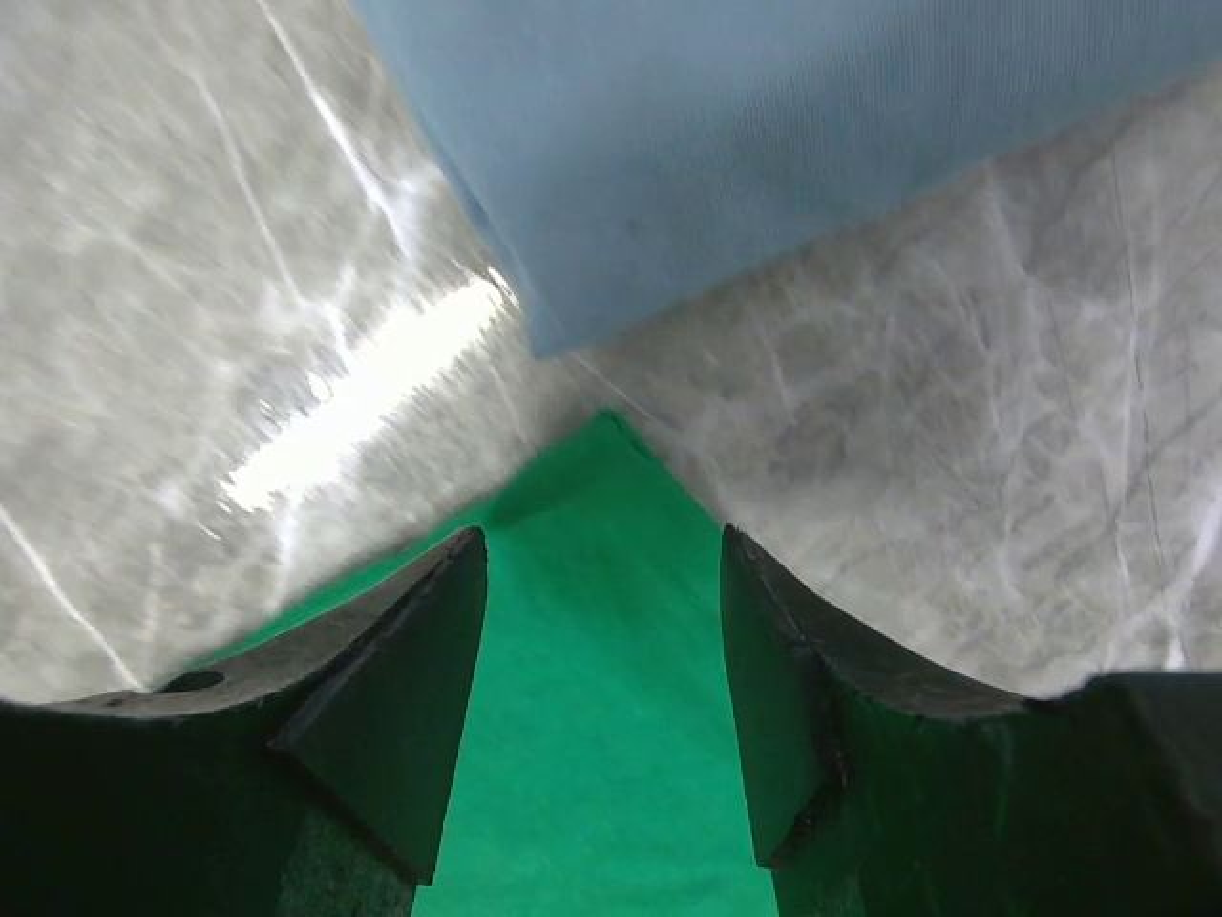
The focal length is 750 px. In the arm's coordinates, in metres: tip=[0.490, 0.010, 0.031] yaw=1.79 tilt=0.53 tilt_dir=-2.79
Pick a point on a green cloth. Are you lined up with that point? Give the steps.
Green cloth: at (596, 803)
Going straight down, the gripper lands at: (607, 515)
Gap right in the picture ≈ -0.004 m
Gap up in the picture ≈ -0.082 m
Picture right, in the arm's axes = (cos(yaw), sin(yaw)) = (cos(1.79), sin(1.79)) = (-0.217, 0.976)
Picture up, in the arm's axes = (-sin(yaw), cos(yaw)) = (-0.976, -0.217)
Move = gap right × picture right + gap up × picture up = -0.004 × (-0.217, 0.976) + (-0.082) × (-0.976, -0.217) = (0.081, 0.014) m
Goal = tip + move = (0.490, 0.010) + (0.081, 0.014) = (0.571, 0.024) m
Distance to move = √(0.081² + 0.014²) = 0.082 m
Lined up (within 0.02 m)? 0.082 ≥ 0.02, so no
